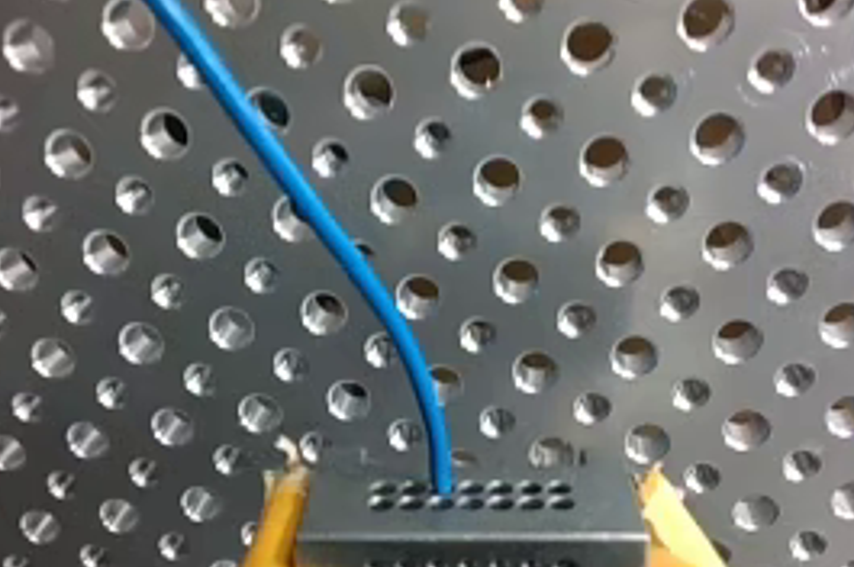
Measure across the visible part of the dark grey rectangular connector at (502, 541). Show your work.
Physical span ≈ 4.3 cm
Endpoints: (301, 529), (646, 550)
Span in pixels = √((646 - 301)² + (550 - 529)²) = 346 px
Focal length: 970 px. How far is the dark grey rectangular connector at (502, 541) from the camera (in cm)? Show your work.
Depth = focal length × physical span / span in pixels = 970 × 4.3 / 346 = 12.1 cm
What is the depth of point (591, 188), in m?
0.18
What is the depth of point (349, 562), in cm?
12.1
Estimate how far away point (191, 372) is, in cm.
20.7
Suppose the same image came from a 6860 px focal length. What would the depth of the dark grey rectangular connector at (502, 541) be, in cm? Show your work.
Depth = focal length × physical span / span in pixels = 6860 × 4.3 / 346 = 85.3 cm
